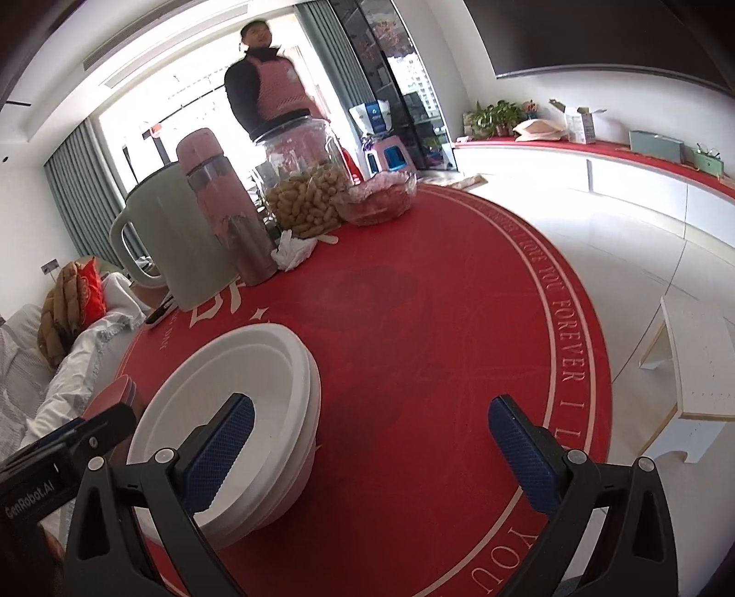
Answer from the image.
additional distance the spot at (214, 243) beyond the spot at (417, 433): 27.7cm.
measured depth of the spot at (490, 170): 157.7cm.
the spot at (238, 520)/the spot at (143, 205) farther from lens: The spot at (143, 205).
